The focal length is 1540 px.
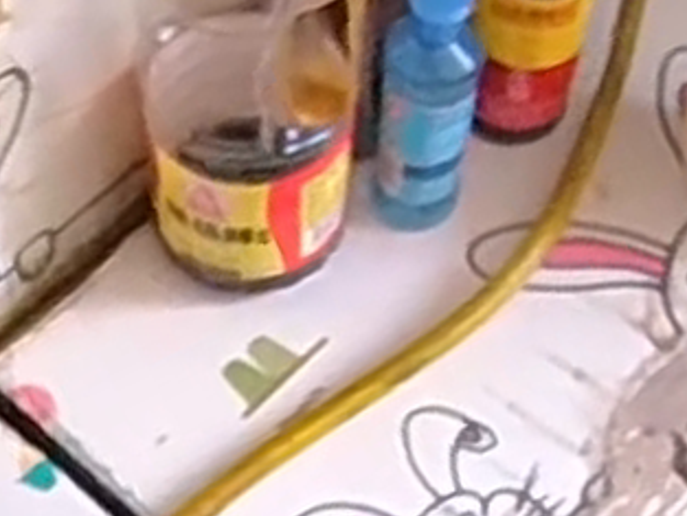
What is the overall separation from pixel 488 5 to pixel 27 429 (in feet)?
1.09

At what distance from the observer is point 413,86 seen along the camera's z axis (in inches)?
30.75

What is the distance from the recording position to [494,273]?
85.6 cm

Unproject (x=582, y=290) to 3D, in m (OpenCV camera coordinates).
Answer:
(0.131, 0.018, 0.850)

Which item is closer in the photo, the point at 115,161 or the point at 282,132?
the point at 282,132

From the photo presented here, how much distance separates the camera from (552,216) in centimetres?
86.6

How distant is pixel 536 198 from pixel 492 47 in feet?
0.30

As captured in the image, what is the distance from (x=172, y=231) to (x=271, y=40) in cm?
15.9

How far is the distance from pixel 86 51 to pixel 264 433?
21.6 centimetres

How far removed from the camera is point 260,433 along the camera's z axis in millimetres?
799

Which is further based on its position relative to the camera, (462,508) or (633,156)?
(633,156)

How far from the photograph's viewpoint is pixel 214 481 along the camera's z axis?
776mm

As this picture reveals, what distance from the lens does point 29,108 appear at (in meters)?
0.74

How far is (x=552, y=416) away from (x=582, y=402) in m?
0.02

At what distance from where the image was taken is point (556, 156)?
88.2cm

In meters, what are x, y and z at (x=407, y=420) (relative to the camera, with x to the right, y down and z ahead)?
(0.033, 0.085, 0.804)

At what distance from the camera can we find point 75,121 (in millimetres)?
779

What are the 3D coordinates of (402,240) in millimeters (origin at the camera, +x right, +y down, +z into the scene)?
(33, -10, 867)

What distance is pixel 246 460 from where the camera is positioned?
2.575ft

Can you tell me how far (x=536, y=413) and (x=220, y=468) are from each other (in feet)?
0.56
